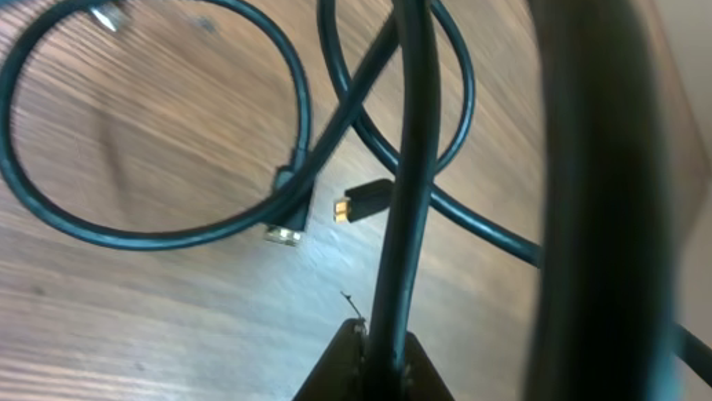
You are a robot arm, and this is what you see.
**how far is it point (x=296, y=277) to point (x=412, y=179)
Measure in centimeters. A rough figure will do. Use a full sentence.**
Measured in 3D, the distance from point (x=296, y=277) to point (x=412, y=179) is 23 cm.

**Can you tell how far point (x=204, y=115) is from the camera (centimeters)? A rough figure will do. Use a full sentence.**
From the viewpoint of this photo, point (x=204, y=115) is 24 cm away.

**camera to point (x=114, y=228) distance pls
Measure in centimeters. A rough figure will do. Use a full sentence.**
From the lens, point (x=114, y=228) is about 23 cm away.

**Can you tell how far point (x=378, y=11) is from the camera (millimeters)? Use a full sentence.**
Point (x=378, y=11) is at a depth of 281 mm.

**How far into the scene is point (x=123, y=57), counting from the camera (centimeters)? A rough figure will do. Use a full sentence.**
Point (x=123, y=57) lies at roughly 21 cm from the camera.

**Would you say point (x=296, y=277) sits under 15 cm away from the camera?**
no

